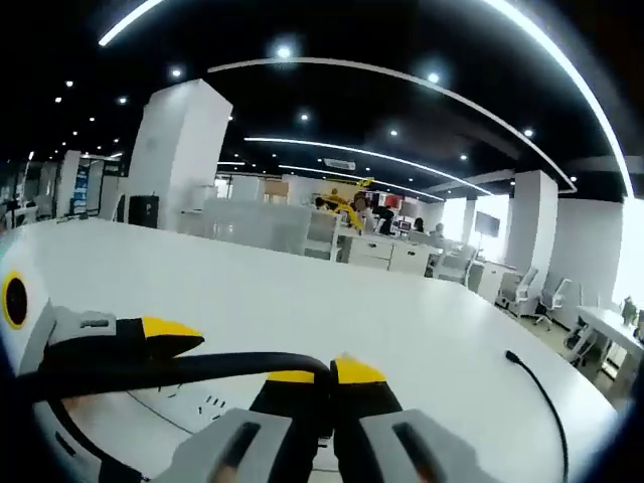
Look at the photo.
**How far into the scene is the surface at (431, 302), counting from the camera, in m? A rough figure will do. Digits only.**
0.46

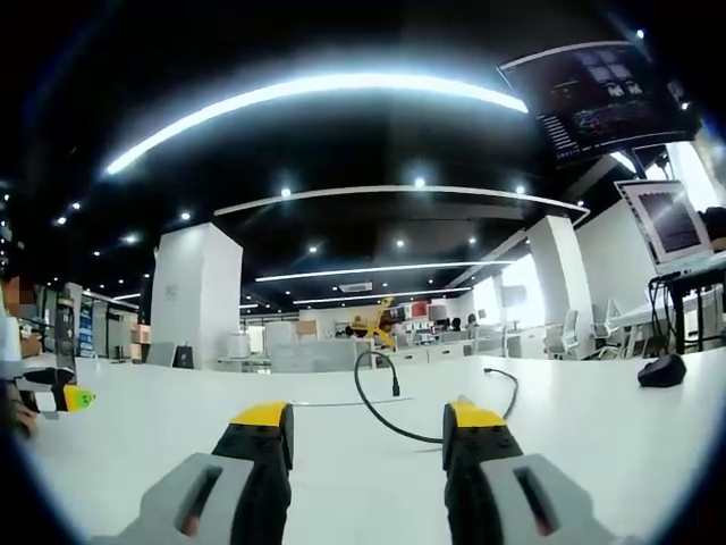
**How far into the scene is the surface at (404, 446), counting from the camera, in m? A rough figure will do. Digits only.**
0.25

